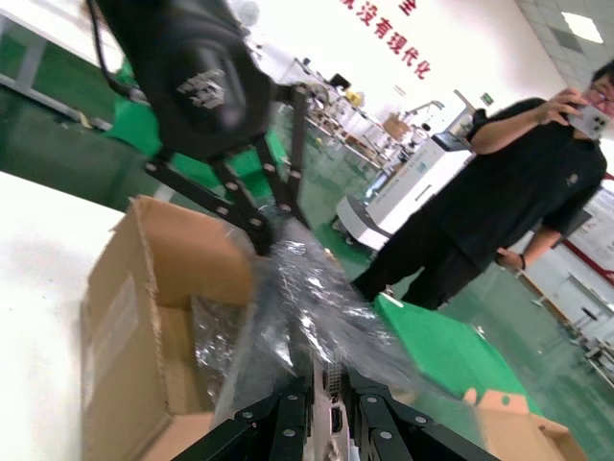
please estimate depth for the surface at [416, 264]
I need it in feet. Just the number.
5.7

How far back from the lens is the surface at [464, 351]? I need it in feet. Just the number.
3.7

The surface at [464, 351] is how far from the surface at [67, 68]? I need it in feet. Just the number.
9.1

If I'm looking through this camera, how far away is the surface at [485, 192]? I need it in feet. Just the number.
4.9

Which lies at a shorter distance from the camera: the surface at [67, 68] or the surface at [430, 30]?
surface at [67, 68]

